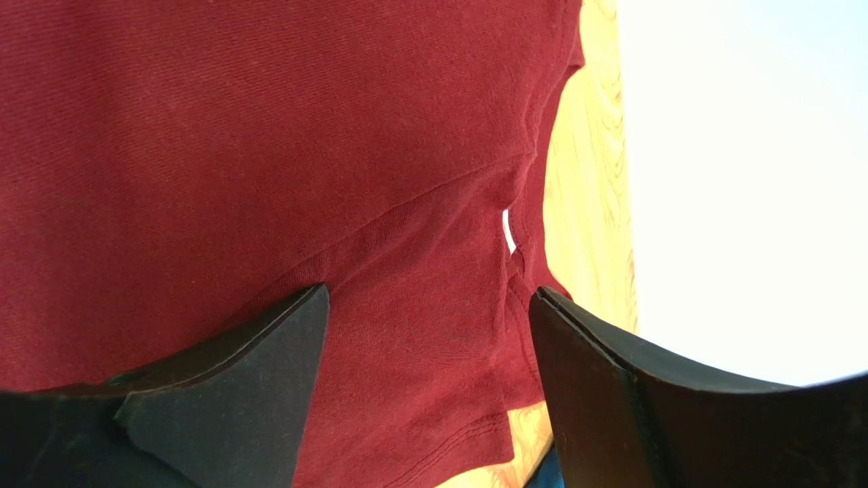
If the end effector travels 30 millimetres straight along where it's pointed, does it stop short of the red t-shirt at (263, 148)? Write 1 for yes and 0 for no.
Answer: 0
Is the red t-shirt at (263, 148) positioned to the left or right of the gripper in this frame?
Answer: left
